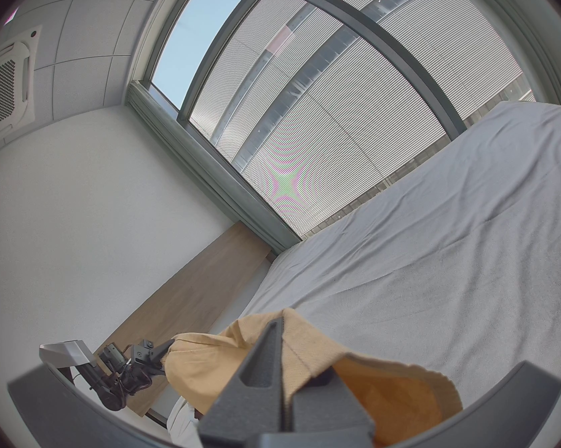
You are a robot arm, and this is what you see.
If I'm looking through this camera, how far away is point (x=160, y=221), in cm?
I'd estimate 114.1 centimetres.
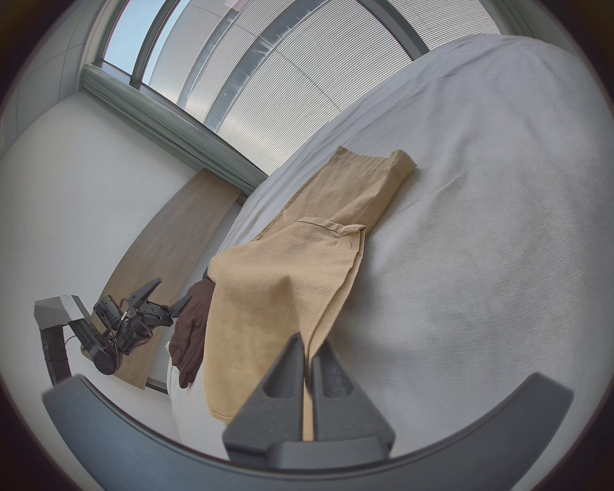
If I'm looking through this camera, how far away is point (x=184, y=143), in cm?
I'd estimate 96.5 centimetres.
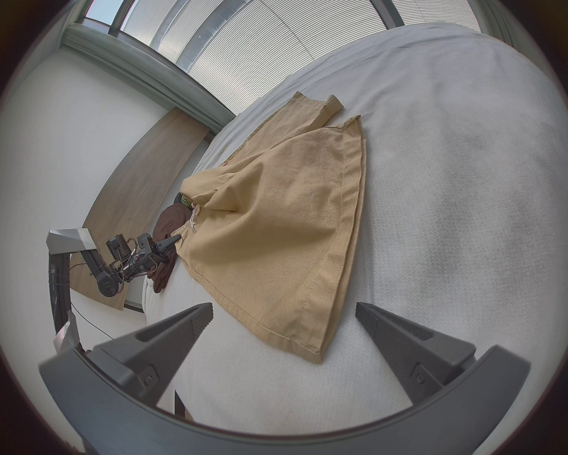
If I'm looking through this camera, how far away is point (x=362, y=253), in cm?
I'd estimate 9.8 centimetres.
